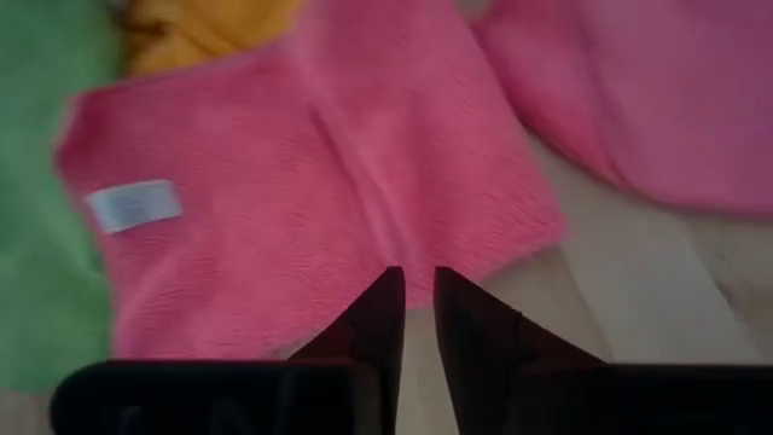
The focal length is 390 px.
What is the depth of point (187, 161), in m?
0.192
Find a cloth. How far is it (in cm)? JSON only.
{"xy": [60, 53], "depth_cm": 18.4}
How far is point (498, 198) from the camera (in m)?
0.154
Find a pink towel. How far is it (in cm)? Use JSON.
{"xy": [323, 155], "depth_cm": 18.9}
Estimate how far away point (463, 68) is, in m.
0.169
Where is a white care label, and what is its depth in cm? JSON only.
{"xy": [140, 203], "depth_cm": 18.5}
